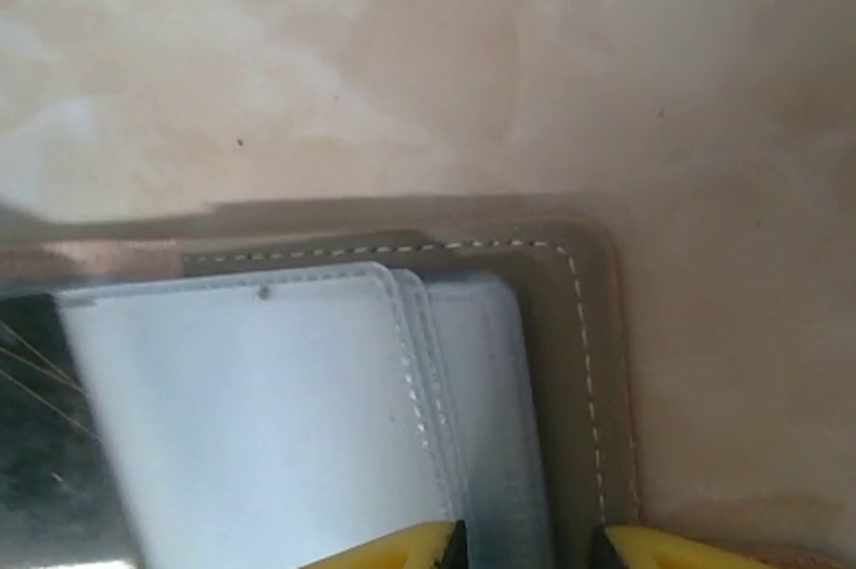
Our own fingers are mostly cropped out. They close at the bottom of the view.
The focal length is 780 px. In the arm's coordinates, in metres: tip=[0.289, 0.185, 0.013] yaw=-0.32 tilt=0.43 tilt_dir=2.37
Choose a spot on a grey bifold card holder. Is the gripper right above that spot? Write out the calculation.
Grey bifold card holder: pixel (493, 318)
Spot straight below the gripper: (543, 548)
Error right in the image ≈ -0.007 m
Error up in the image ≈ 0.029 m
Image right, in the arm's axes = (cos(yaw), sin(yaw)) = (cos(-0.32), sin(-0.32)) = (0.949, -0.315)
Image up, in the arm's axes = (-sin(yaw), cos(yaw)) = (0.315, 0.949)
Move = error right × image right + error up × image up = -0.007 × (0.949, -0.315) + 0.029 × (0.315, 0.949) = (0.002, 0.030) m
New position = tip + move = (0.289, 0.185) + (0.002, 0.030) = (0.291, 0.215) m
Distance to move = √(0.002² + 0.030²) = 0.030 m
Lined up (within 0.02 m)? 0.030 ≥ 0.02, so no
